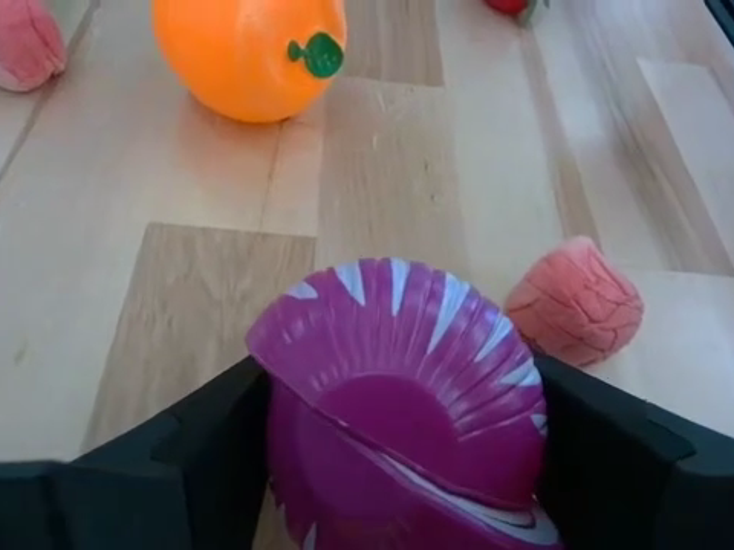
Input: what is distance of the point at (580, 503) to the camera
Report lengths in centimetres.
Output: 7.7 cm
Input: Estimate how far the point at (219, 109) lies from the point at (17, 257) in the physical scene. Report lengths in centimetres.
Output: 6.8 cm
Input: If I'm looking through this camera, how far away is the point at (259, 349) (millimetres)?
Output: 81 mm
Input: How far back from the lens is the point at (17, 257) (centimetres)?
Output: 12.2 cm
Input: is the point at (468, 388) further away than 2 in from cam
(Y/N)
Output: Y
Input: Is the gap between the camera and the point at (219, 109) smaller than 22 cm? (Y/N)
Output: Y
